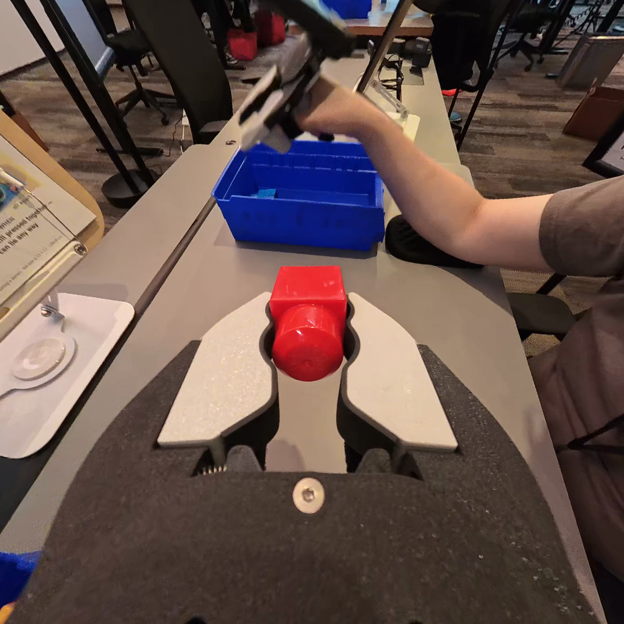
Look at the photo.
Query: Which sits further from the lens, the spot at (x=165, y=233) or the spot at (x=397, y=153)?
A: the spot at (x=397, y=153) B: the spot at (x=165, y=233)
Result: B
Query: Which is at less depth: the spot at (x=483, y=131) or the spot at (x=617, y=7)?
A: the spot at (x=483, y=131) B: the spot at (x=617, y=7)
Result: A
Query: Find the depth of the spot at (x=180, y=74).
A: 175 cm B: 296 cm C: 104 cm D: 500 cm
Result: C
